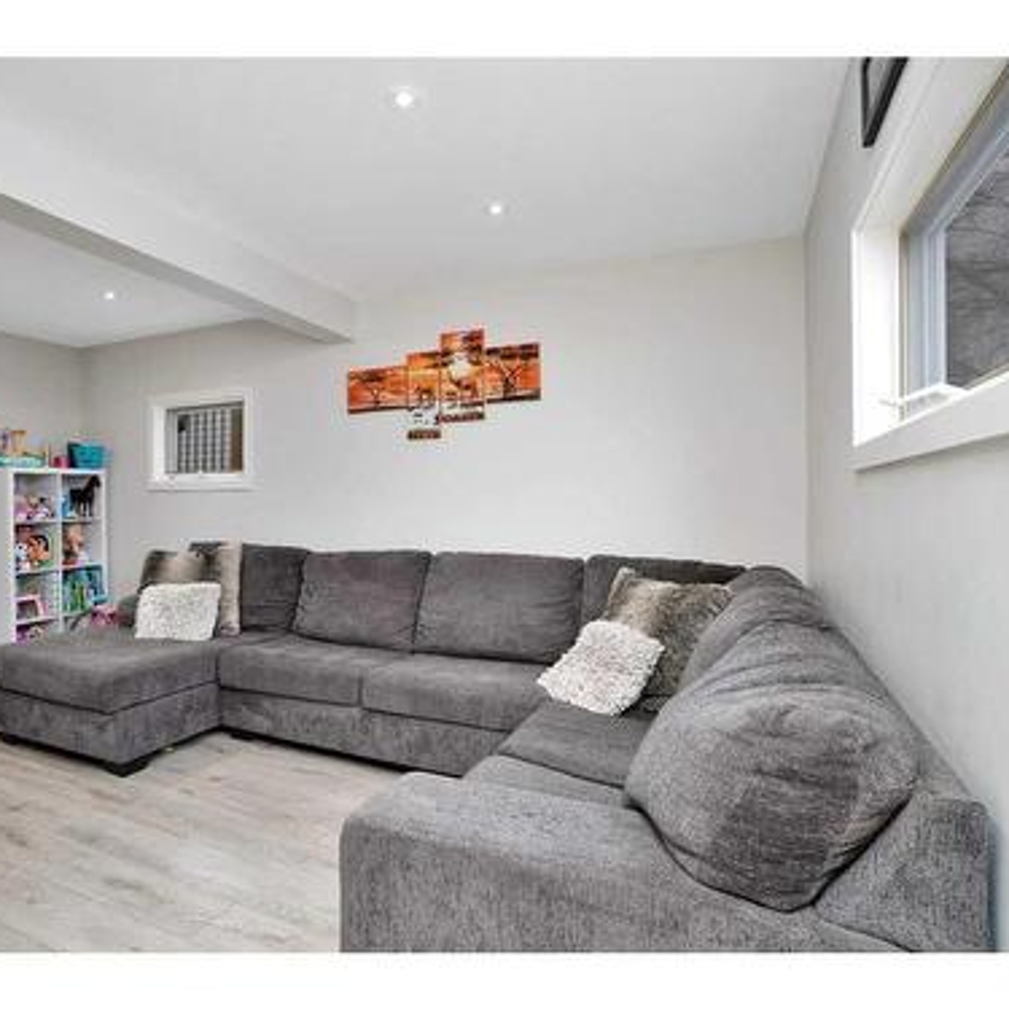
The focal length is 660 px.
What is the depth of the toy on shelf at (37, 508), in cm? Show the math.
Endpoints: (13, 508), (55, 508)
Real size: about 29.5 cm
Apparent size = 55 - 13 = 42 px
Depth = focal length * real size / apparent size = 660 * 29.5 / 42 = 463.6 cm
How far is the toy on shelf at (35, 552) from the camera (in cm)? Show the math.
Endpoints: (27, 528), (27, 571)
Real size: about 30.2 cm
Apparent size = 571 - 528 = 43 px
Depth = focal length * real size / apparent size = 660 * 30.2 / 43 = 463.5 cm
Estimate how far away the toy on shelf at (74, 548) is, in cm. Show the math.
Endpoints: (74, 523), (74, 567)
Real size: about 32.7 cm
Apparent size = 567 - 523 = 44 px
Depth = focal length * real size / apparent size = 660 * 32.7 / 44 = 490.5 cm
